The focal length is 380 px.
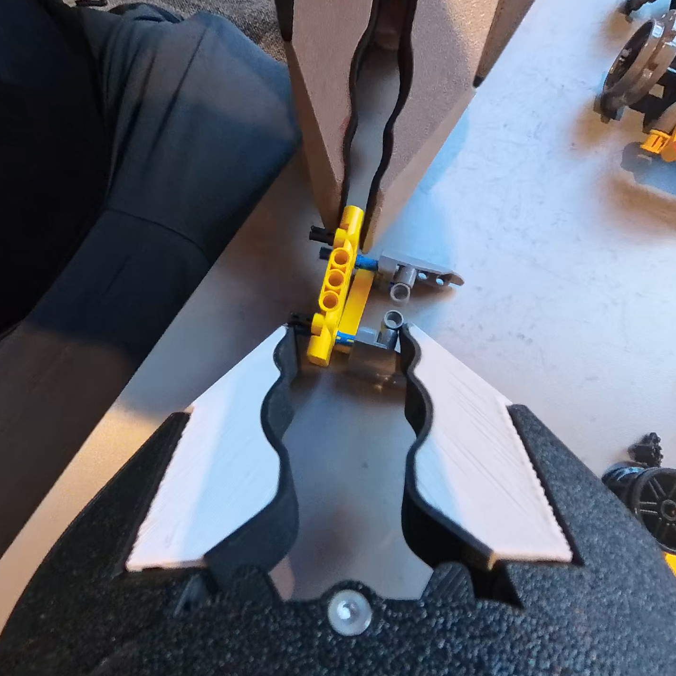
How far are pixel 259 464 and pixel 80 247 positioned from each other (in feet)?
0.896

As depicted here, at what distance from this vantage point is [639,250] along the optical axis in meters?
0.187

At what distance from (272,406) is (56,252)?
0.807ft

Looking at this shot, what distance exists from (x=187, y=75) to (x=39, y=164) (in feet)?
0.520

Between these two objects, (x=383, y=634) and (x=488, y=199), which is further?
(x=488, y=199)

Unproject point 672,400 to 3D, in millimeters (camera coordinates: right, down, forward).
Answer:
(149, 28, 163)

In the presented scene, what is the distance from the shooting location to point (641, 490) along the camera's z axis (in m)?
0.130

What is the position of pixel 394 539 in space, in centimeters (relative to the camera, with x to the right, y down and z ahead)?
(2.1, 7.7, 13.9)

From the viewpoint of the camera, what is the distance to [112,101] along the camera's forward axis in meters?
0.318

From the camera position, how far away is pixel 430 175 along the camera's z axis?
0.194m

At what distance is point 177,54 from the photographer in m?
0.341

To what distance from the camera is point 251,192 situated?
338mm

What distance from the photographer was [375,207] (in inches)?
5.61

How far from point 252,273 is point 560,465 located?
0.138m

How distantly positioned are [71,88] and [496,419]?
0.319 metres

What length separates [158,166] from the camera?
0.310 metres

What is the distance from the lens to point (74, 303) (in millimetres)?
266

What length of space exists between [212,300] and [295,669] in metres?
0.143

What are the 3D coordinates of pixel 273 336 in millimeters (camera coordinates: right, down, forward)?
(-21, 0, 125)
